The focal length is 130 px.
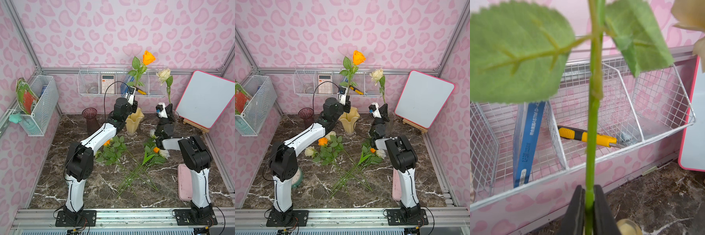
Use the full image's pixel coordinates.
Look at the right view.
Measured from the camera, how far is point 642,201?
1.304 ft

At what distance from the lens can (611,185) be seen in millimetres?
467

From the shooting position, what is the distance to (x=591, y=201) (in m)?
0.074

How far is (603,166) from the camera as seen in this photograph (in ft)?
1.428

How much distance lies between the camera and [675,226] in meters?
0.338

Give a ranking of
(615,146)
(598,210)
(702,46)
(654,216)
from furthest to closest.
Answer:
1. (654,216)
2. (615,146)
3. (702,46)
4. (598,210)

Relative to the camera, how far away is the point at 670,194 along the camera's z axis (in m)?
0.407

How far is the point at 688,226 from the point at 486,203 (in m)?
0.452

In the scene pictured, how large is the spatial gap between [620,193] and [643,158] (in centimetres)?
16.1

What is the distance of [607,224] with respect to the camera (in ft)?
0.194

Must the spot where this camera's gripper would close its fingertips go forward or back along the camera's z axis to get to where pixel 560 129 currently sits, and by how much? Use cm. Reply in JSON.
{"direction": "forward", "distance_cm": 15.0}

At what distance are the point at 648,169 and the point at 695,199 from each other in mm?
152

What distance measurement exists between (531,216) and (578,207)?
42.9 cm

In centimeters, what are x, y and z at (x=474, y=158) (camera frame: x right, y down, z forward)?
(-15.6, 5.3, 18.4)

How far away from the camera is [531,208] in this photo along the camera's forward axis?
0.381 metres

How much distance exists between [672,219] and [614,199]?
6.20 inches

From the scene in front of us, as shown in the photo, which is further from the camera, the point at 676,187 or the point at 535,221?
the point at 676,187

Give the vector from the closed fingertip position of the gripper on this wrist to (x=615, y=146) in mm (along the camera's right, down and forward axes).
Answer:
(46, -4, 127)

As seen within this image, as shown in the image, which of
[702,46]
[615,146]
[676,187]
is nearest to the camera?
[702,46]

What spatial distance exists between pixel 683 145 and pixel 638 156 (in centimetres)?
15.0

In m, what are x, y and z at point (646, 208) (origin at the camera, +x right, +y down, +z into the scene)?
(0.171, 0.247, 0.381)

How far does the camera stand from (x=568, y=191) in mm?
415

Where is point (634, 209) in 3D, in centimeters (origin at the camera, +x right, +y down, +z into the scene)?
(13.7, 25.0, 38.1)

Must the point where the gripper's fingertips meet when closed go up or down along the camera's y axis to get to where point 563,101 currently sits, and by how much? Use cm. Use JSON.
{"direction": "up", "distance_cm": 8.4}

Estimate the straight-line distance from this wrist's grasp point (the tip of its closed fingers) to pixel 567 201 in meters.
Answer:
0.398

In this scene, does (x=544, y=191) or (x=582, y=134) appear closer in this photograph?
(x=582, y=134)

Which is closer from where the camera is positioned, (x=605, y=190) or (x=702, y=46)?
(x=702, y=46)
